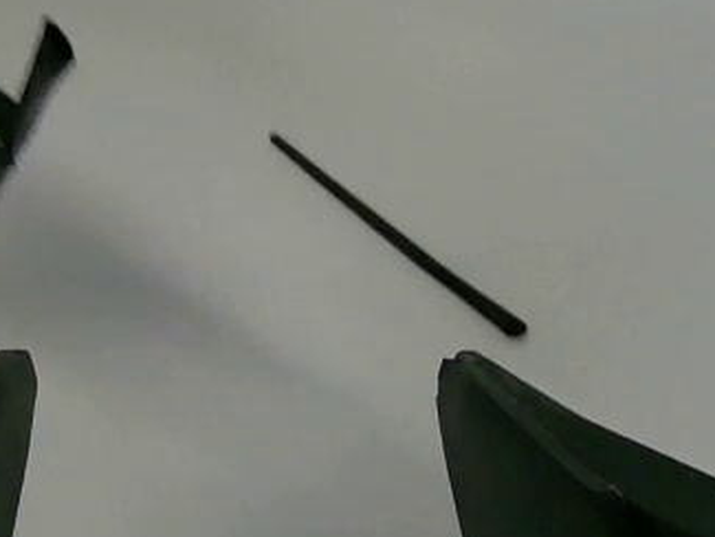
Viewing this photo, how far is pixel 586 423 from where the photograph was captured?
11.2cm

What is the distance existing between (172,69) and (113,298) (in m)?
0.15

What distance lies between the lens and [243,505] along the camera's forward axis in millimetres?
397

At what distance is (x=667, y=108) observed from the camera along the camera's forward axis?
40.5 centimetres

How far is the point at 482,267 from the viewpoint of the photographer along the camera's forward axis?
40.4cm

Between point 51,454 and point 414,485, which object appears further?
point 51,454

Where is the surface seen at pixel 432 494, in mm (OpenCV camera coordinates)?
(30, 94, 372)

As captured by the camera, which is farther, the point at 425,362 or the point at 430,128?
the point at 430,128

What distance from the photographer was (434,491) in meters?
0.37

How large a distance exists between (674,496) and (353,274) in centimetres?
33.9

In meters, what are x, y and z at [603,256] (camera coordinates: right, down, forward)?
(0.105, -0.006, 0.388)

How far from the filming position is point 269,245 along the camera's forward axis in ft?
1.47

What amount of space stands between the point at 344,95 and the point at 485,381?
35.7 cm

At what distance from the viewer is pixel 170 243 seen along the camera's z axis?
469 millimetres

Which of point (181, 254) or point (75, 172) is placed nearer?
point (181, 254)

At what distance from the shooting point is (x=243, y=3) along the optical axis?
522mm

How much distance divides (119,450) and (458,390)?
325 millimetres

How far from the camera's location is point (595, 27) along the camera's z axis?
1.424ft

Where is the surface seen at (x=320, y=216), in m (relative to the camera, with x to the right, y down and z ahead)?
(-0.020, -0.027, 0.443)

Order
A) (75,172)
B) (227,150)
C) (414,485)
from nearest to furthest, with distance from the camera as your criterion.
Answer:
(414,485), (227,150), (75,172)

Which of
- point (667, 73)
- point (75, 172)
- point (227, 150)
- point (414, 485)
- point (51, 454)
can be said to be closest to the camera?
point (414, 485)

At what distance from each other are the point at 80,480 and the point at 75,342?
77 millimetres

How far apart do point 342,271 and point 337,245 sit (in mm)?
15
